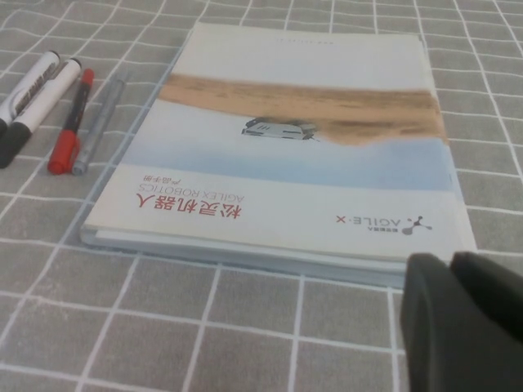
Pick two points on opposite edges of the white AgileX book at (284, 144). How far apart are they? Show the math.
Physical span ≈ 21.5 cm
Edges: (141, 125), (454, 168)
Span in the image = √((454 - 141)² + (168 - 125)²) = 316 px
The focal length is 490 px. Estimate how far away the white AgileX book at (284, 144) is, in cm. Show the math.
Depth = focal length × physical span / span in the image = 490 × 21.5 / 316 = 33.3 cm
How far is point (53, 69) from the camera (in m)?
0.438
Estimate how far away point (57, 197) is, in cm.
32.4
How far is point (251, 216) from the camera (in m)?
0.288
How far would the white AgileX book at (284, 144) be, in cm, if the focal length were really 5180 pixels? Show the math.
Depth = focal length × physical span / span in the image = 5180 × 21.5 / 316 = 352.4 cm
